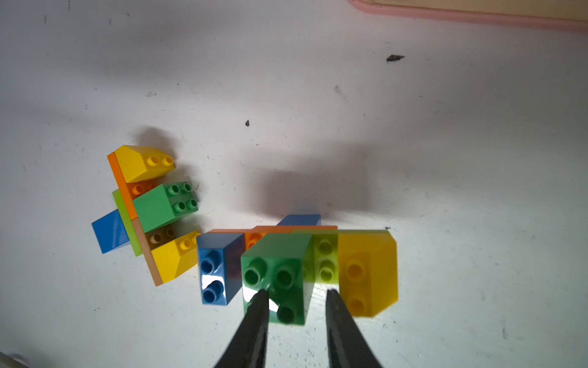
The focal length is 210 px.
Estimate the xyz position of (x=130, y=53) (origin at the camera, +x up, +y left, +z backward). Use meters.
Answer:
(0.129, 0.179, -0.223)

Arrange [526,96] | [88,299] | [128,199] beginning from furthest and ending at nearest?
1. [88,299]
2. [128,199]
3. [526,96]

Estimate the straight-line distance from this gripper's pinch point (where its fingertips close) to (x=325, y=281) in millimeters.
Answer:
22

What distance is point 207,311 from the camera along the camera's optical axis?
22.2cm

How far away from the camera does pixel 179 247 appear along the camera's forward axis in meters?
0.190

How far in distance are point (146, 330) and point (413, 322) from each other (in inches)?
11.33

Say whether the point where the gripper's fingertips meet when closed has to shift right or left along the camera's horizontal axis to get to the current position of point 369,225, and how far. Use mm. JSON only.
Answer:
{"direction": "right", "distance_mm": 66}

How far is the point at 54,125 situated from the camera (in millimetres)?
251

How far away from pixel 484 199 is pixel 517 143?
0.045 meters

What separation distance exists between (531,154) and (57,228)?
1.635 feet

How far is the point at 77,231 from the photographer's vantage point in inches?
9.98

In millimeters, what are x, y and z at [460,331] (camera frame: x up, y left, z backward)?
(-117, -140, -173)

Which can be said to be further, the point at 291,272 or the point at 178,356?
the point at 178,356

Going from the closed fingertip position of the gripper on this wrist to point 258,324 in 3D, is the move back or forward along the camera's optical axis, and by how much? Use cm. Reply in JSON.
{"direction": "back", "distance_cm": 1.9}

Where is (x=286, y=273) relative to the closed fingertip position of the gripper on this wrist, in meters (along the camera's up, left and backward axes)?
(0.013, 0.004, 0.005)

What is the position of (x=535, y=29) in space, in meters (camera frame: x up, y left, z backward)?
(0.105, -0.178, -0.152)

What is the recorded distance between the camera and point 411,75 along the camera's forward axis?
17.0 cm

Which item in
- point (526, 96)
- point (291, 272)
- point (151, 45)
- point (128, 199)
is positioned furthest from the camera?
point (151, 45)

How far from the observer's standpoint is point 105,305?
25.1cm

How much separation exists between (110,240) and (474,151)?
1.102ft

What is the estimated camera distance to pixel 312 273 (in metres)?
0.106

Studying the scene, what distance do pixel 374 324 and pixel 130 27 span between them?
0.374 m

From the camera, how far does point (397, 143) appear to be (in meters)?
0.175

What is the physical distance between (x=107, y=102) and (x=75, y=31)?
88 millimetres

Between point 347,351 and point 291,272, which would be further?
point 291,272

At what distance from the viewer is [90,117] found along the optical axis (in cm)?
23.9

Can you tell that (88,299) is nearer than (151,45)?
No
